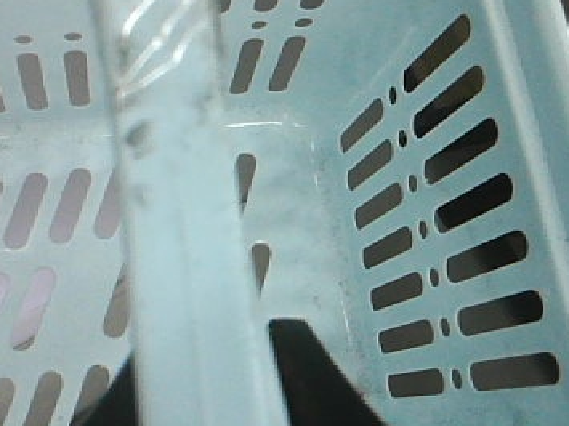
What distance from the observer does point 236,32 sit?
0.932ft

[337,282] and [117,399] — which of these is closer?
[117,399]

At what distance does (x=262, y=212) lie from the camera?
340 mm

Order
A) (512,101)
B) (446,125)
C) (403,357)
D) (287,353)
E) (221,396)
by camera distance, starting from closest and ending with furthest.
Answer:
(221,396)
(287,353)
(512,101)
(446,125)
(403,357)

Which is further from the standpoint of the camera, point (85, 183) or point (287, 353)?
point (85, 183)

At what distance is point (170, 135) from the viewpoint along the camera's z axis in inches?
3.50

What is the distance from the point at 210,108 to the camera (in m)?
0.09

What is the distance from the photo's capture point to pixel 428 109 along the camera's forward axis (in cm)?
27.1

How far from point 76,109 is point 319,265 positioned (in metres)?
0.12

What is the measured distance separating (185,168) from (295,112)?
0.845 feet

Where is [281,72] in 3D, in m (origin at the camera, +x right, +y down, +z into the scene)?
(-0.001, -0.056, 0.315)

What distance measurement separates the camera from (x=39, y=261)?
32.5cm

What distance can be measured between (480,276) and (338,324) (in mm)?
99

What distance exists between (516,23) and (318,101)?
0.12 meters

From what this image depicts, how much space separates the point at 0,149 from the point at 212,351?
268mm

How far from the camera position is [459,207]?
0.877ft

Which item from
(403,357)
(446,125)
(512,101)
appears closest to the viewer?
(512,101)

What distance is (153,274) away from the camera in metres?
0.08

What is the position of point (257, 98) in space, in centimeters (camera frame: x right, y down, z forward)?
(-1.2, -4.9, 33.8)

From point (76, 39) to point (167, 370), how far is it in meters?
0.21

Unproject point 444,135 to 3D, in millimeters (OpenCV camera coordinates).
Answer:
(51, -25, 257)

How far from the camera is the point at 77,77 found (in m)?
0.29
